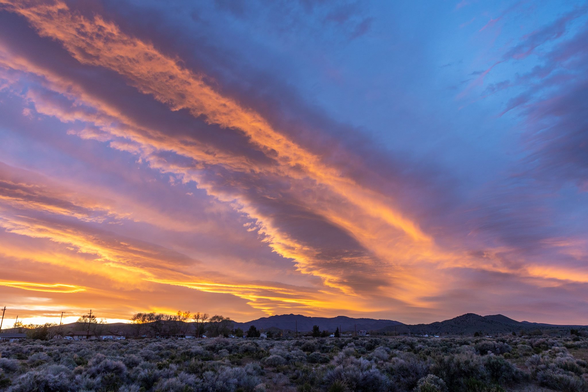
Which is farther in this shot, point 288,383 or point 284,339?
point 284,339

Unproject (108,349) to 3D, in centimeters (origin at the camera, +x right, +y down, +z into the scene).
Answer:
(-1859, 1535, 2945)

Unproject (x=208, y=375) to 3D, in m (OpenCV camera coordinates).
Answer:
(-3.95, 8.30, 13.61)

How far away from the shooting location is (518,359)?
68.0ft

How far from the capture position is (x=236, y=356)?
24.2m

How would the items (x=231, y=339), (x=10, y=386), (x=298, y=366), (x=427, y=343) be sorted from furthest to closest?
(x=231, y=339), (x=427, y=343), (x=298, y=366), (x=10, y=386)

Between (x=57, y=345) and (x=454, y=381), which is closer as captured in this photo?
(x=454, y=381)

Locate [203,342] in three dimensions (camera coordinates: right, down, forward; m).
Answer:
(-12.21, 19.71, 39.44)

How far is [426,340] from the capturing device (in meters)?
40.8

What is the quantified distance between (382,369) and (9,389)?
1585 centimetres

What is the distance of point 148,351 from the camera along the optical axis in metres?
24.2

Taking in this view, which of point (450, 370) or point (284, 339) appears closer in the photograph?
point (450, 370)

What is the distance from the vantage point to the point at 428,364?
14547 mm

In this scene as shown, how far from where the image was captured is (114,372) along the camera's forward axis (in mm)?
14461

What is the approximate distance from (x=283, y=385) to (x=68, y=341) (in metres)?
53.0

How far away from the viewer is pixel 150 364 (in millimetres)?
16562

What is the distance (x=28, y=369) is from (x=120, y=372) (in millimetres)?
7497

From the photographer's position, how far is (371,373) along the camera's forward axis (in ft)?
42.8

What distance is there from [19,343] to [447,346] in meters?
54.8

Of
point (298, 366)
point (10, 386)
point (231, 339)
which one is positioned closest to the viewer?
point (10, 386)

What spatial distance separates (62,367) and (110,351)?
13524mm

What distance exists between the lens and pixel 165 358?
2197cm

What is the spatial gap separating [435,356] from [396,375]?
3458 millimetres
